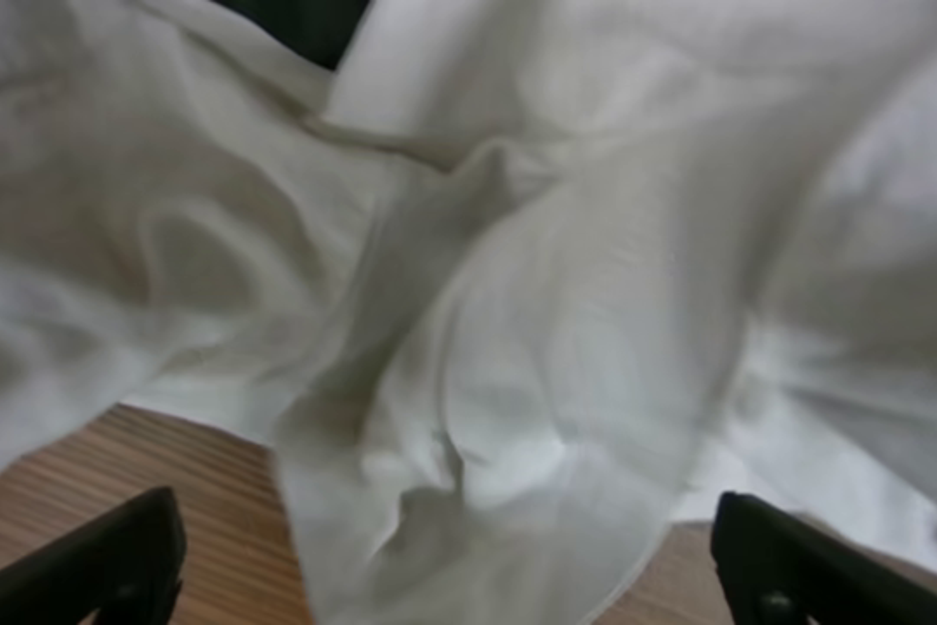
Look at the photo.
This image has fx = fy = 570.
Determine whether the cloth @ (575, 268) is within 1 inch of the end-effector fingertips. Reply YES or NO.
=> NO.
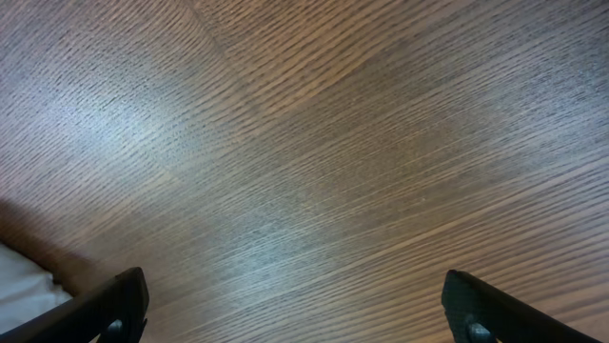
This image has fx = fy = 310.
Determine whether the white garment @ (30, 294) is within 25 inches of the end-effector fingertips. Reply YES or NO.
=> YES.
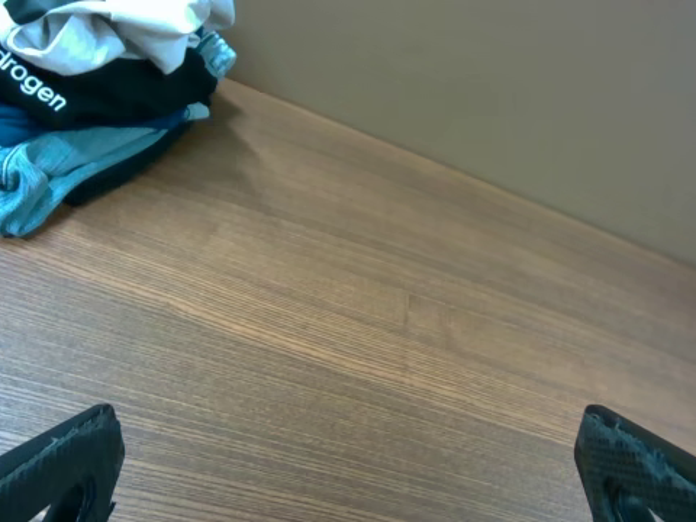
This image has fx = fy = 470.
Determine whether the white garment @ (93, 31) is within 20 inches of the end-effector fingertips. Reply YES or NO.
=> YES.
